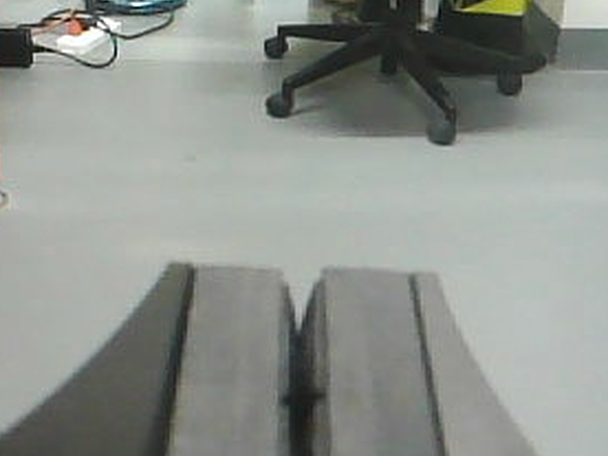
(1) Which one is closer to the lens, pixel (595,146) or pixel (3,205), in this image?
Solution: Pixel (3,205)
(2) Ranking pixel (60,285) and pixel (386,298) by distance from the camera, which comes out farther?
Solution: Pixel (60,285)
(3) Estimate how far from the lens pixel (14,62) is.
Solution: 2.65 meters
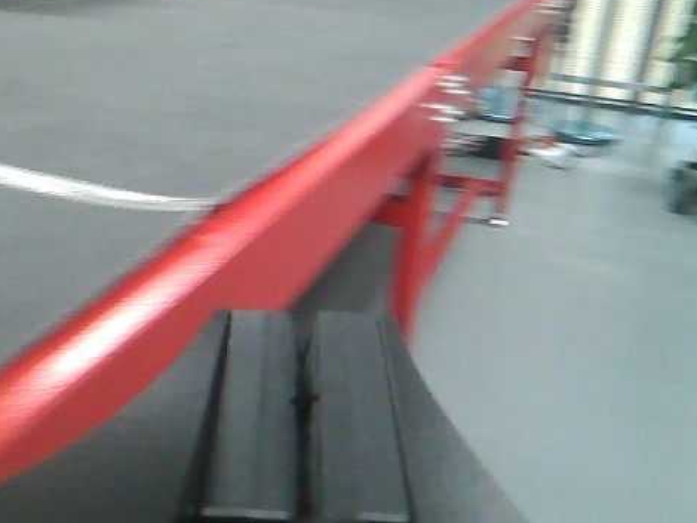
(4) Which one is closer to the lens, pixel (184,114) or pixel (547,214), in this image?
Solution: Pixel (184,114)
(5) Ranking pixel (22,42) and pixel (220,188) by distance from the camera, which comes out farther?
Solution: Pixel (22,42)
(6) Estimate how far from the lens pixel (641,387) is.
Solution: 1.66 meters
